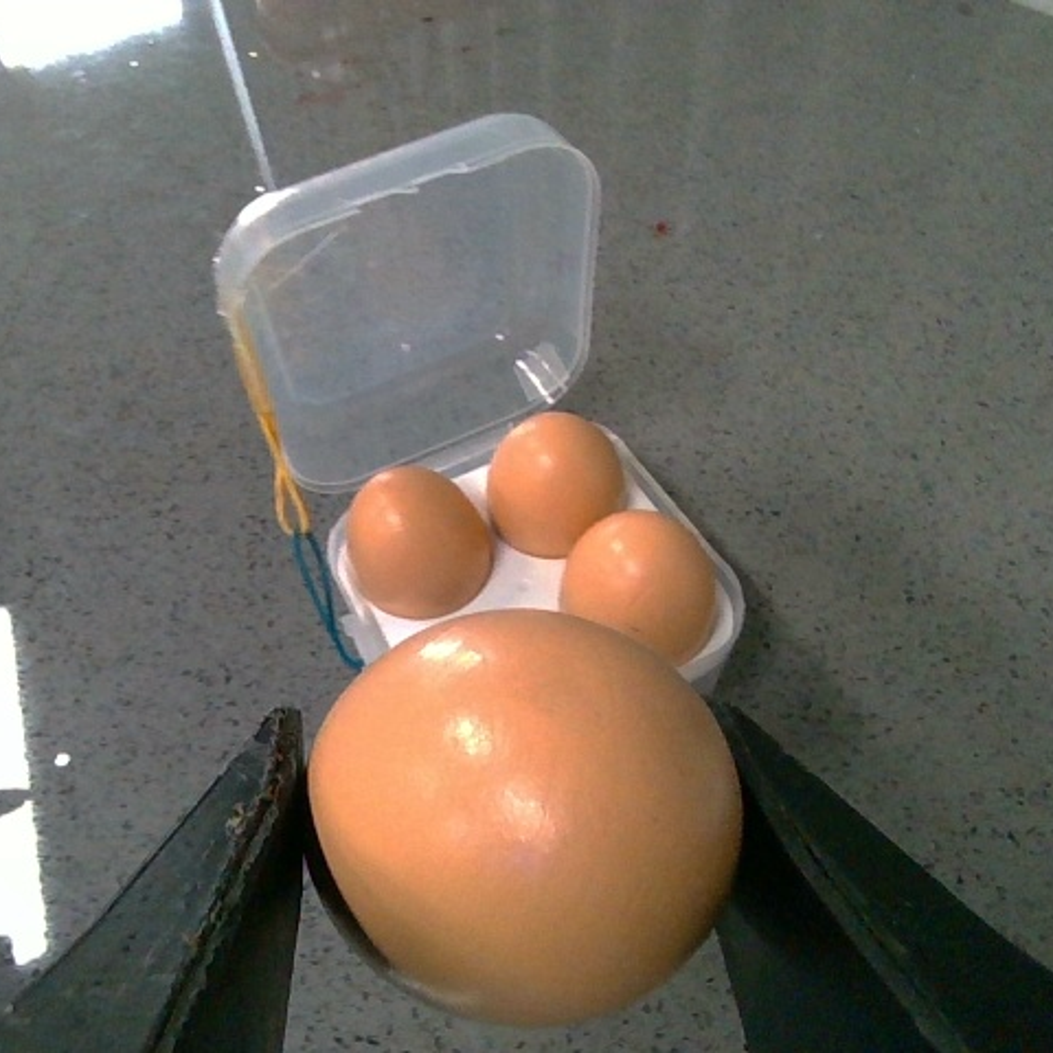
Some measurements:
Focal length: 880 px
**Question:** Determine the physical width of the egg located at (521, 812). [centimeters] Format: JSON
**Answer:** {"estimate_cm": 3.8}

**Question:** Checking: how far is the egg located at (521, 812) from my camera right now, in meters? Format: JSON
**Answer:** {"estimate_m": 0.074}

